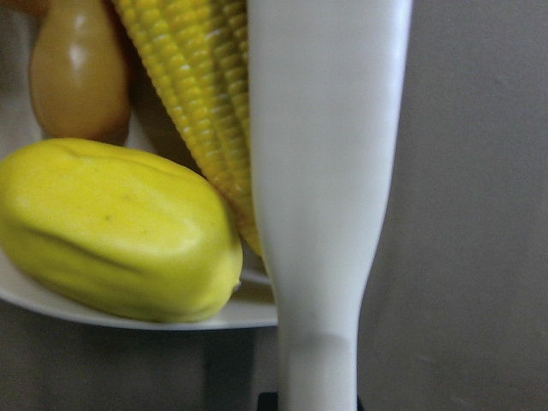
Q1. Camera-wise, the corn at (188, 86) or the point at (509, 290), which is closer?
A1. corn at (188, 86)

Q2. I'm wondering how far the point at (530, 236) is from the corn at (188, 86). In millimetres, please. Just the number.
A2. 178

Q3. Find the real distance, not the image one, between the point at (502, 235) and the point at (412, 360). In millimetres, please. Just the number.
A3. 81

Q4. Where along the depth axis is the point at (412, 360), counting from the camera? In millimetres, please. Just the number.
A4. 212

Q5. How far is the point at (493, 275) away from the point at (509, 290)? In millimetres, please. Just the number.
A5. 13

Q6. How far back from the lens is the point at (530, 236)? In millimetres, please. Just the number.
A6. 197

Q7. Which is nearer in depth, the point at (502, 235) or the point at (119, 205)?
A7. point at (119, 205)

